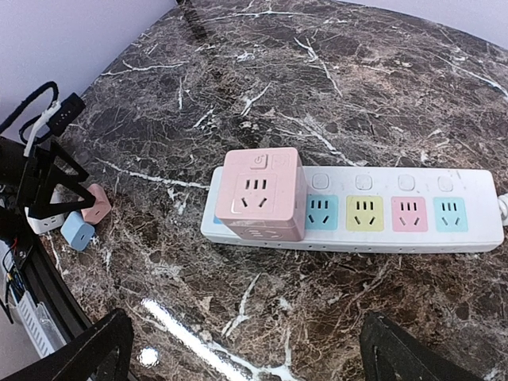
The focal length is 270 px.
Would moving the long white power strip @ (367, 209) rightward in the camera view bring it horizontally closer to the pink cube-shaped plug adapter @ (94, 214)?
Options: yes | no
no
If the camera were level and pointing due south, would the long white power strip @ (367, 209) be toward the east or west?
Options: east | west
west
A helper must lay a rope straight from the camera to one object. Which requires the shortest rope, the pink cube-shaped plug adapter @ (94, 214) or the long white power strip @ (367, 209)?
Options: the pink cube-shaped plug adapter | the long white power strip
the long white power strip
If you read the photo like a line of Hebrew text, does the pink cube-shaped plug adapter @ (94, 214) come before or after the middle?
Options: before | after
after
